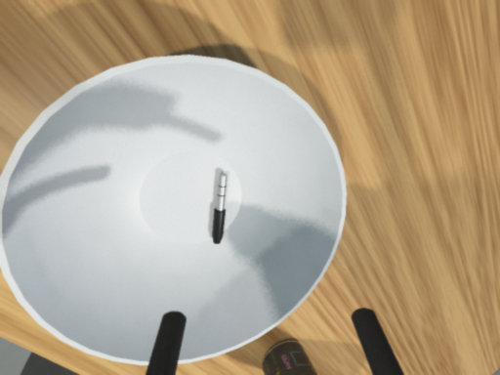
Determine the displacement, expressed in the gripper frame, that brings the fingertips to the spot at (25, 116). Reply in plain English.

Go 143 mm left, 65 mm up and 89 mm forward.

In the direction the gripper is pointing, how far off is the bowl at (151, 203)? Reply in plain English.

About 93 mm, forward only.

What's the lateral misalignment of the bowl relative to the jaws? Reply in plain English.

Looks like 81 mm left.

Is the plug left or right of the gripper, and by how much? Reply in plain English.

Around 30 mm left.

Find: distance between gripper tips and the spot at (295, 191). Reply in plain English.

The gap is 104 mm.

